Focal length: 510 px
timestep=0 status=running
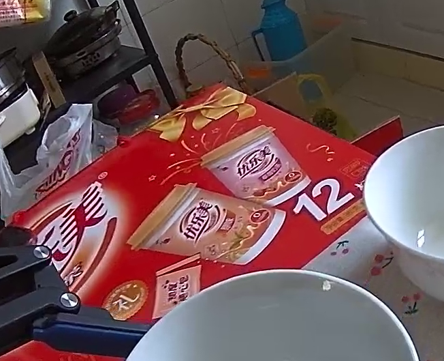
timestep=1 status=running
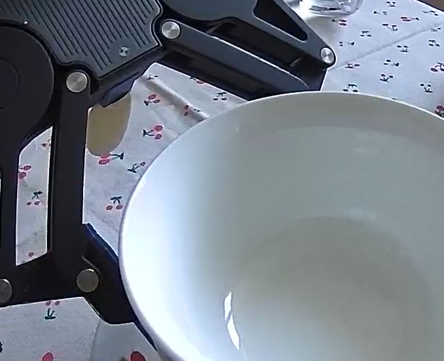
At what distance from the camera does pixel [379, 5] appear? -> Estimated at 485 mm.
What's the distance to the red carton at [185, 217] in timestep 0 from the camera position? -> I'd estimate 424 mm.
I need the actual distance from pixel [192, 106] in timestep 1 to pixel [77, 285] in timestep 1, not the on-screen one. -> It comes to 233 mm.
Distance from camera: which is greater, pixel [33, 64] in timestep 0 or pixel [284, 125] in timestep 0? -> Pixel [33, 64] in timestep 0, it's more distant.
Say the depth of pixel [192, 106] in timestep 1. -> About 366 mm from the camera.
